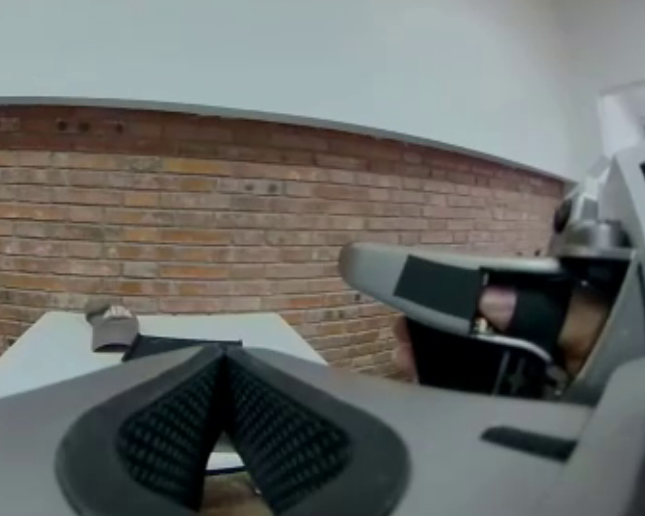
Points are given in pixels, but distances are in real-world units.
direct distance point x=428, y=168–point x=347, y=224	20 inches
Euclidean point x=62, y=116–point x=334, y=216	41 inches
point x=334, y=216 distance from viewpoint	45 inches
